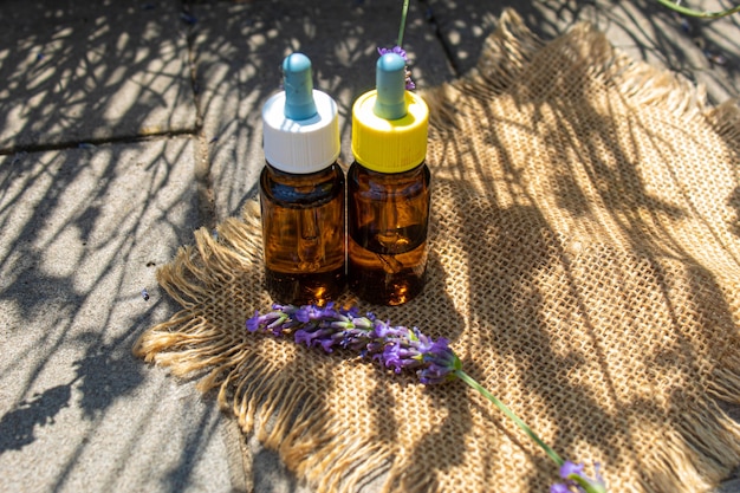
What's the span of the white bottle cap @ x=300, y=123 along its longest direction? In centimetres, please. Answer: 3.5
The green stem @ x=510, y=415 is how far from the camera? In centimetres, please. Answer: 40.3
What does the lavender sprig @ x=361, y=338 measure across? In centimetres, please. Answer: 1.3
